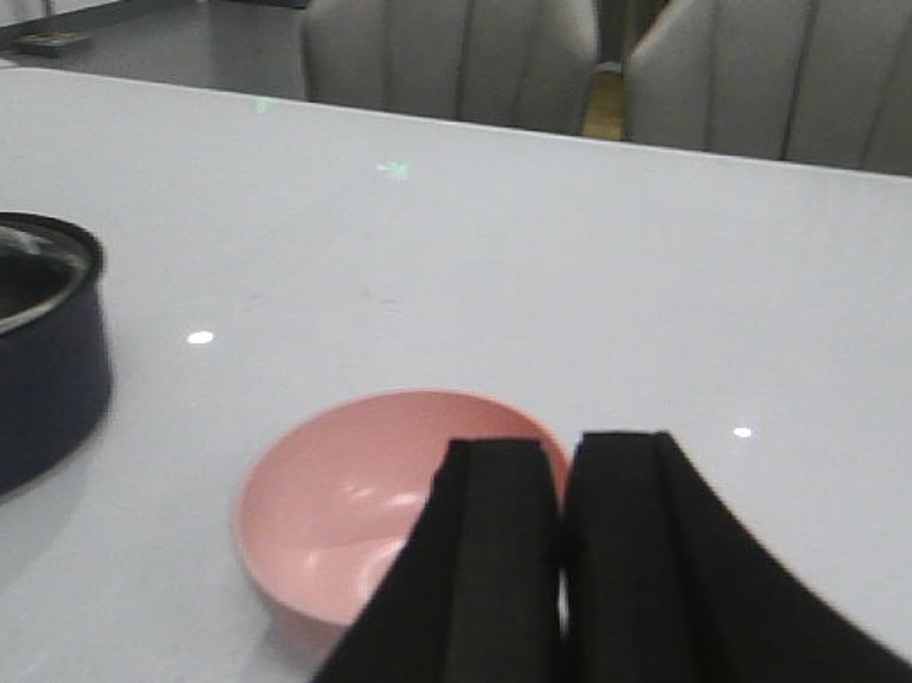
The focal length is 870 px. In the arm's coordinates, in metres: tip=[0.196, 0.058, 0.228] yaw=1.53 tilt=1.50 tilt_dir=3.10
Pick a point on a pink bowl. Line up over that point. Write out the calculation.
Pink bowl: at (330, 503)
Spot straight below the gripper: (563, 501)
Error right in the image ≈ -0.100 m
Error up in the image ≈ 0.215 m
Image right, in the arm's axes = (cos(yaw), sin(yaw)) = (cos(1.53), sin(1.53)) = (0.041, 0.999)
Image up, in the arm's axes = (-sin(yaw), cos(yaw)) = (-0.999, 0.041)
Move = error right × image right + error up × image up = -0.100 × (0.041, 0.999) + 0.215 × (-0.999, 0.041) = (-0.219, -0.091) m
Goal = tip + move = (0.196, 0.058) + (-0.219, -0.091) = (-0.023, -0.033) m
Length of the move = √((-0.219)² + (-0.091)²) = 0.237 m
Lined up to begin with (within 0.02 m)? 0.237 ≥ 0.02, so no
